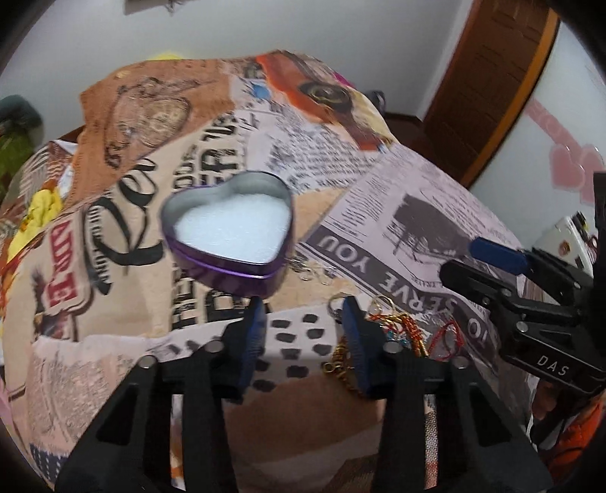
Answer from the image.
Which is at a greater distance from the camera, the spot at pixel (466, 130) or the spot at pixel (192, 339)? Format: JSON
Answer:
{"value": "spot at pixel (466, 130)"}
So how far away from us is the spot at pixel (234, 349) in this picture? Give it in cm. Round it. Format: JSON
Answer:
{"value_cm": 8}
What depth would a depth sensor at the camera report for the spot at pixel (249, 189)? Give it in cm. Round it. Format: JSON
Answer:
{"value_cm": 19}
